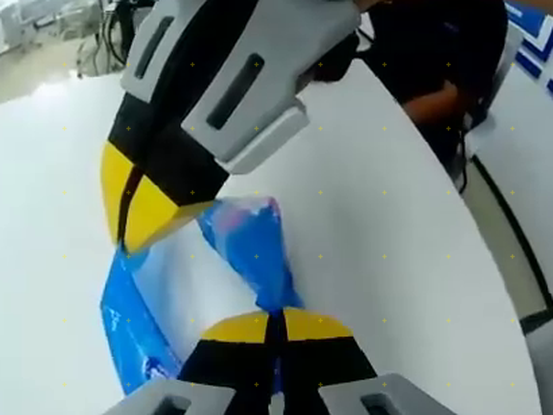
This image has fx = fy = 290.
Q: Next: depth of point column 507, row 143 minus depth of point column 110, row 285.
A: About 1039 mm.
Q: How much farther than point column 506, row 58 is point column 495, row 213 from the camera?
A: About 589 mm.
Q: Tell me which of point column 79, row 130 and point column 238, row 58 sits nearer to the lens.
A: Point column 238, row 58.
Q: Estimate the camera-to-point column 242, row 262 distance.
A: About 128 mm.
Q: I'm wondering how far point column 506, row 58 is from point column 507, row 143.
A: About 720 mm.
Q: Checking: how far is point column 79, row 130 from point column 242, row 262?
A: About 310 mm.
